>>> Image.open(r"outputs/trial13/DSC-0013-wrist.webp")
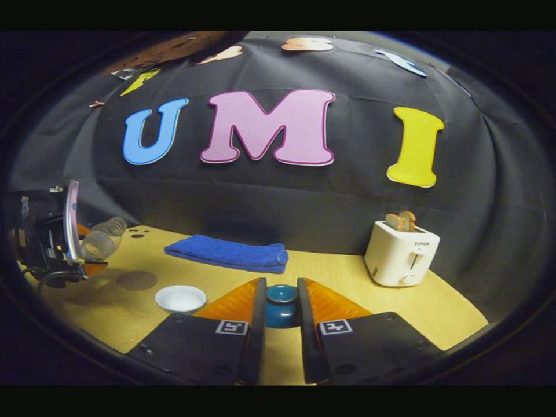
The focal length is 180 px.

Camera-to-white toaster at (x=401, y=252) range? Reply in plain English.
Close to 27.1 centimeters.
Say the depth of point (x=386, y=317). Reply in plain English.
5.7 centimeters from the camera.
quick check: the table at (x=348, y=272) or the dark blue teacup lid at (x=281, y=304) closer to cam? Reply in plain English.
The dark blue teacup lid is in front.
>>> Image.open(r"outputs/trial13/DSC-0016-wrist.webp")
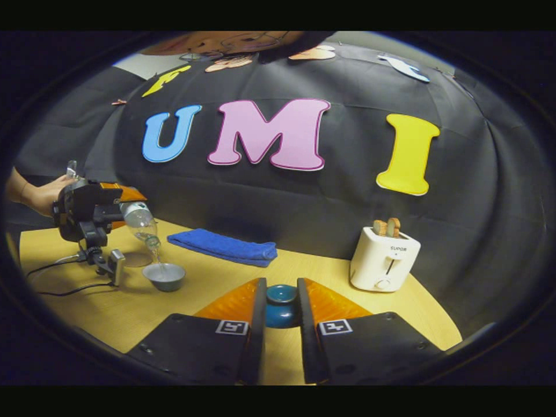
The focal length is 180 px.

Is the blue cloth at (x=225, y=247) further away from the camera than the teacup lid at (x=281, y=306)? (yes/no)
Yes.
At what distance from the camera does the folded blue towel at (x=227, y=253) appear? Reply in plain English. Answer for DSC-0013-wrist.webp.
Looks like 45.7 centimeters.
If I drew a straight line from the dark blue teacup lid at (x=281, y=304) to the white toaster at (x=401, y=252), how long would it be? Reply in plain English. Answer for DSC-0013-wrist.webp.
Around 29.5 centimeters, point to point.
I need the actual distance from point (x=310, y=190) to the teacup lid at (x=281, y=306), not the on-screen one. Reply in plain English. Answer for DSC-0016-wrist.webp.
Straight line: 42.8 centimeters.
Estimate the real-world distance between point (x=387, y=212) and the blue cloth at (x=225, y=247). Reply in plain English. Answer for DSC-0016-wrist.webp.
Just about 50.7 centimeters.
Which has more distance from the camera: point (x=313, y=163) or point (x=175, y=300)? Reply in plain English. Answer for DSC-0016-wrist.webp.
That would be point (x=313, y=163).
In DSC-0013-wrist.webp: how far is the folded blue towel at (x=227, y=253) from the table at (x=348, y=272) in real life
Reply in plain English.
The distance is about 33.4 centimeters.
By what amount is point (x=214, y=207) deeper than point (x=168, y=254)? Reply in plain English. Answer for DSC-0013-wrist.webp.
by 11.4 centimeters
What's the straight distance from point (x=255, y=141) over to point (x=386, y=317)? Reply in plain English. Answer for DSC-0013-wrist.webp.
Around 49.0 centimeters, point to point.
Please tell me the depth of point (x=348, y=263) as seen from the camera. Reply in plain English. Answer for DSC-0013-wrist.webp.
I'd say 45.3 centimeters.
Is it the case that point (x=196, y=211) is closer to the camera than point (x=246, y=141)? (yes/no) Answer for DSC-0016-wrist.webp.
No.
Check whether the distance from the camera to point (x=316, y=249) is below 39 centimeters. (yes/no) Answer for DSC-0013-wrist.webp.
No.
